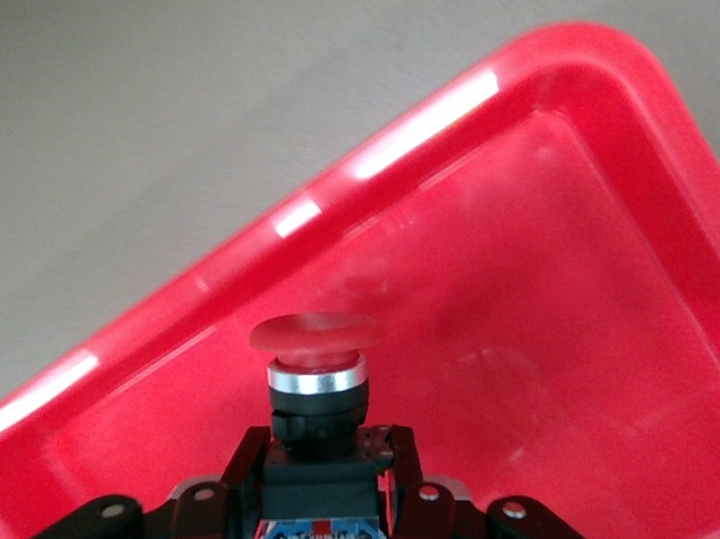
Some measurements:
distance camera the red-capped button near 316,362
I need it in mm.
135 mm from the camera.
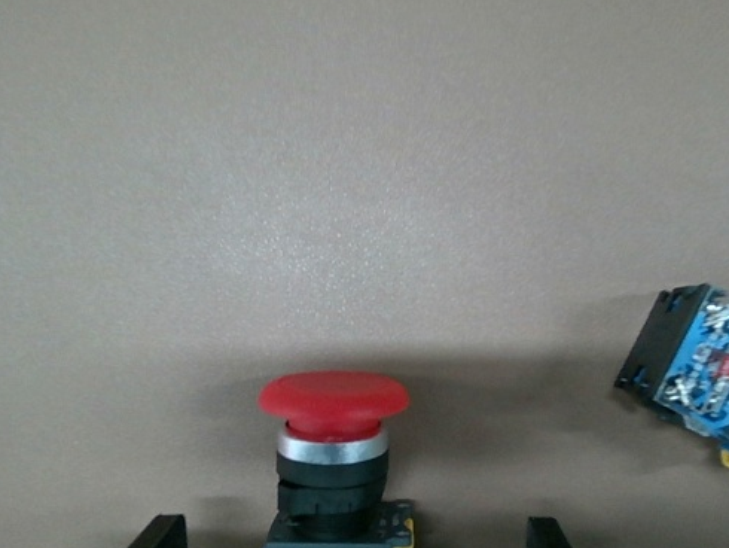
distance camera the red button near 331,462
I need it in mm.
141 mm from the camera.
